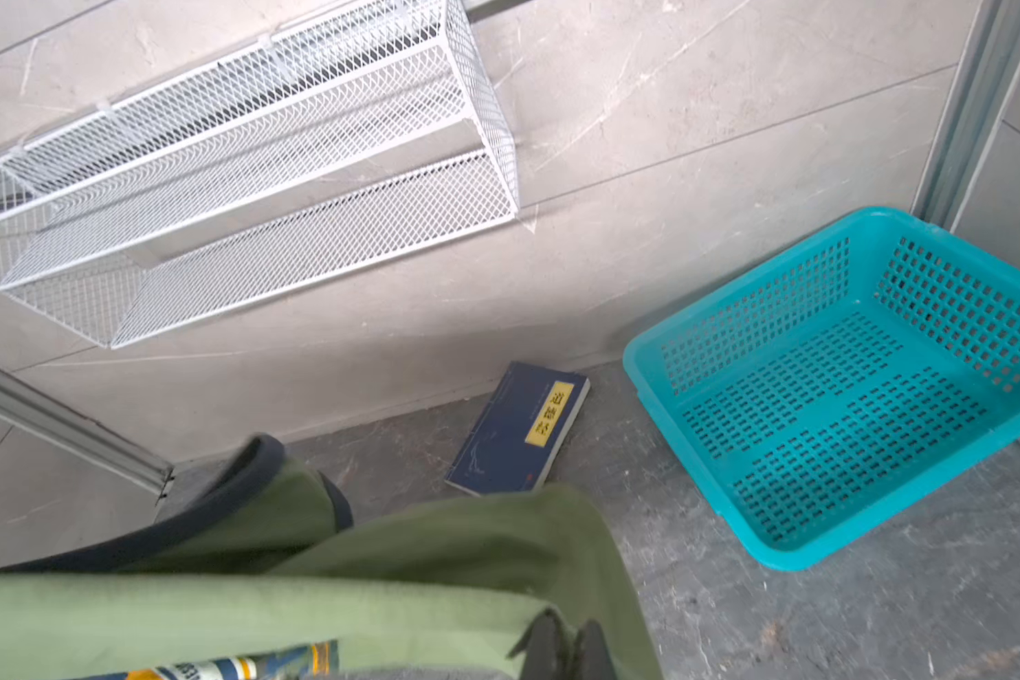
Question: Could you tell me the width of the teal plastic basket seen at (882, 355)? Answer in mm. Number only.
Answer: 358

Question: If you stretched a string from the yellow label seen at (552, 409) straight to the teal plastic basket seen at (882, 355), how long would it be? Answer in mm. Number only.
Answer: 397

